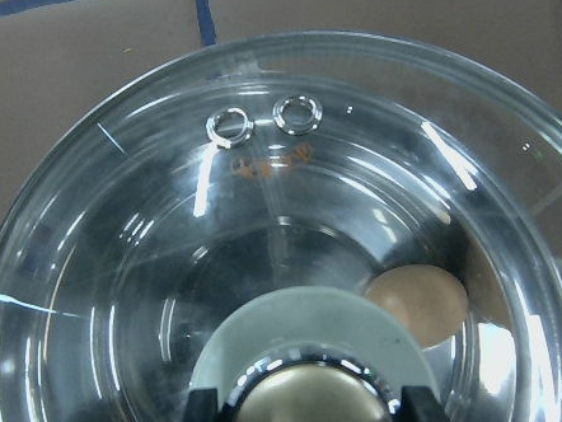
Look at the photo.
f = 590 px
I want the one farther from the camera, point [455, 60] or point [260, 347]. Point [455, 60]
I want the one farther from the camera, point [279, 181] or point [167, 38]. Point [167, 38]
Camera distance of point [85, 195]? Approximately 210 mm
